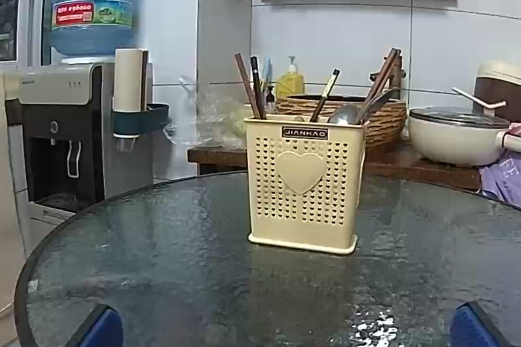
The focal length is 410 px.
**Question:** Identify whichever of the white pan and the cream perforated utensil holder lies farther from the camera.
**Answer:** The white pan

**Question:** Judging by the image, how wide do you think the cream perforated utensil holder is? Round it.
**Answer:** 0.13 metres

